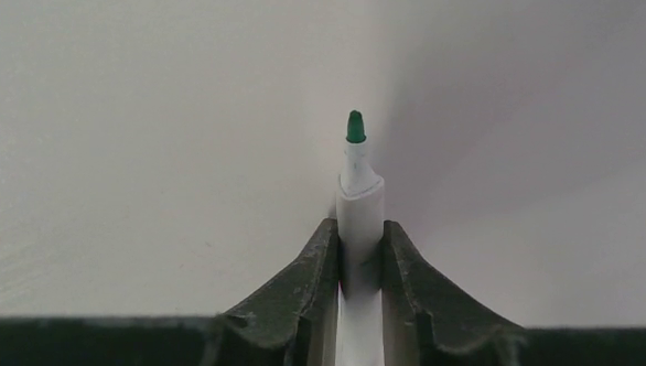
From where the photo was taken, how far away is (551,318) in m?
0.222

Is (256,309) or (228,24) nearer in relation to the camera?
(256,309)

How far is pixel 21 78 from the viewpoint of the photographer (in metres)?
0.108

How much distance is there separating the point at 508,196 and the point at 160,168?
0.386ft

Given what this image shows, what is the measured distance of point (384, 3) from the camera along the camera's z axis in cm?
11.8

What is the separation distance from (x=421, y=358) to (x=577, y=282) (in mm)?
184

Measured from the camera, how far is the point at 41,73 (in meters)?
0.108

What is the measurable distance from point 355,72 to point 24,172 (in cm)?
8.5

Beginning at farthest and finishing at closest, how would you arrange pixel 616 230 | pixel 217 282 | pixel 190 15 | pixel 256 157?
pixel 616 230
pixel 217 282
pixel 256 157
pixel 190 15

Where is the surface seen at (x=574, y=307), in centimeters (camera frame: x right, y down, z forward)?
(12.4, 6.1, 22.3)

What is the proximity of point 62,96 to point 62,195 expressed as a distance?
0.027 meters

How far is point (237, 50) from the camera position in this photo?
0.116 meters

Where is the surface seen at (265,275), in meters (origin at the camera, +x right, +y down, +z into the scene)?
(-0.018, 0.030, 0.158)

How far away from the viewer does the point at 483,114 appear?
0.476 ft

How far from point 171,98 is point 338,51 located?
0.141ft

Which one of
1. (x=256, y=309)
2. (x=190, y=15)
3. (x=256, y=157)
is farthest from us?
(x=256, y=157)

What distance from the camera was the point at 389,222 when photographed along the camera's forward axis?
146 mm

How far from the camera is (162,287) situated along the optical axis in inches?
5.89

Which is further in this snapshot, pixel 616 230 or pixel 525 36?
pixel 616 230

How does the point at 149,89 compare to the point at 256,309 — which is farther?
the point at 149,89

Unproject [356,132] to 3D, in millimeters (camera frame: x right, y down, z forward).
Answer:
(9, -13, 120)

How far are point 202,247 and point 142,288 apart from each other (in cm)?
2.2

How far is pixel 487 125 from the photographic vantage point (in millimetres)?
148
